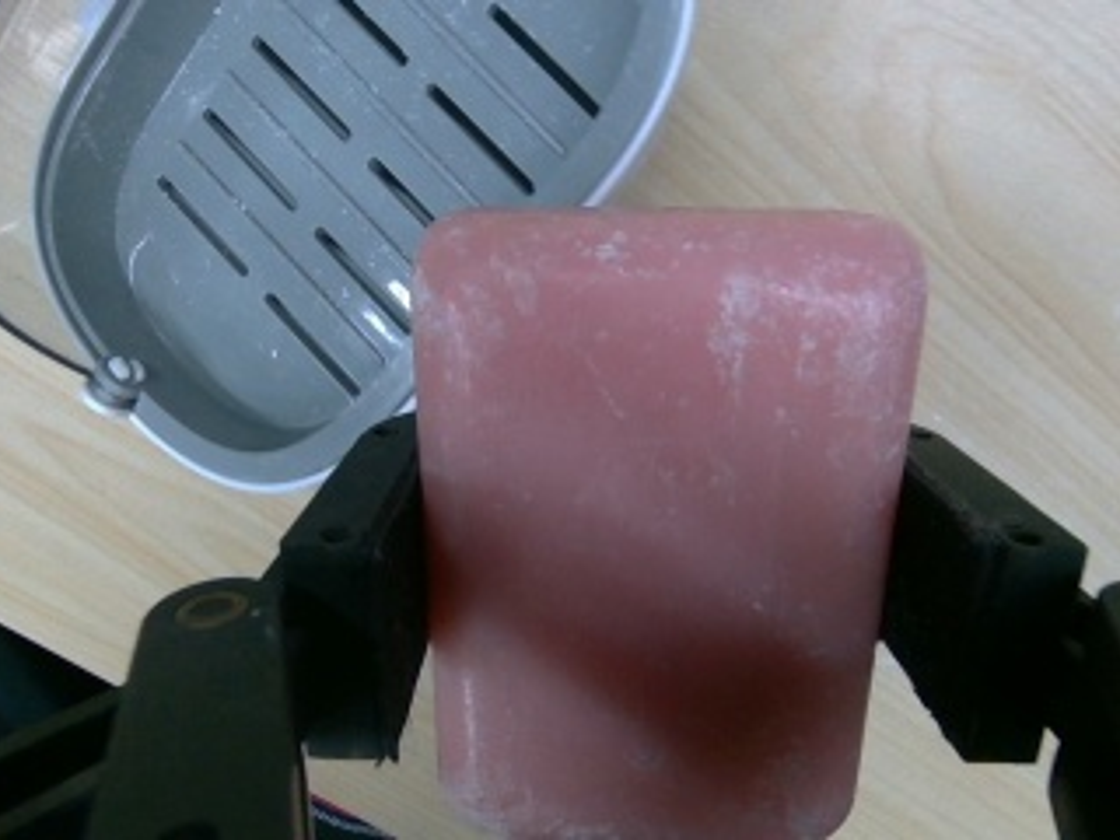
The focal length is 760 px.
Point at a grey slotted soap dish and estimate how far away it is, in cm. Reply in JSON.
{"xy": [267, 131], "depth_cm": 13.8}
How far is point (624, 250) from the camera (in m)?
0.071
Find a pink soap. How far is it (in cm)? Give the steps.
Location: (666, 355)
Edges: (428, 523), (890, 523)
Size in pixels = 890 - 428 = 462 px
Physical size: about 4.8 cm
Distance = focal length * physical size / size in pixels = 760 * 4.8 / 462 = 7.9 cm
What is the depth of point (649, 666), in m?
0.080
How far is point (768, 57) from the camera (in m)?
0.156
